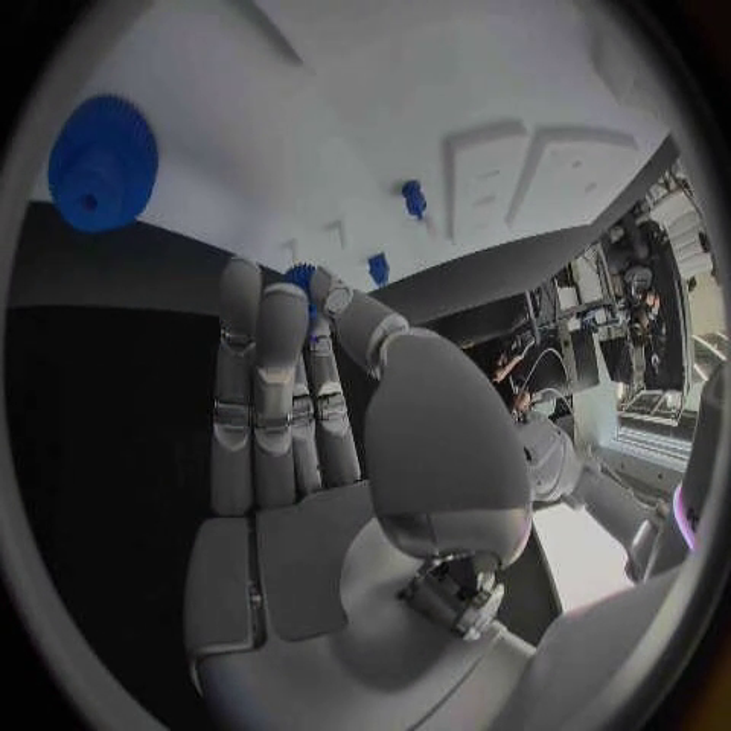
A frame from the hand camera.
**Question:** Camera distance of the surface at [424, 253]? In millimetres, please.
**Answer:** Its depth is about 210 mm.

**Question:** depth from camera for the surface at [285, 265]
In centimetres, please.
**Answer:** It's 17.2 cm away.

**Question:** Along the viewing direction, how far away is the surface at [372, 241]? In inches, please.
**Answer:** It's about 6.8 in away.

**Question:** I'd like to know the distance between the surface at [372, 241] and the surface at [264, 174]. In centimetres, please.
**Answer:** About 10.8 cm apart.

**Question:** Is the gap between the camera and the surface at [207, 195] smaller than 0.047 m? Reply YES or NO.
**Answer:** NO

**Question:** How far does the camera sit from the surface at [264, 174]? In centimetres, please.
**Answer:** The depth is 8.4 cm.

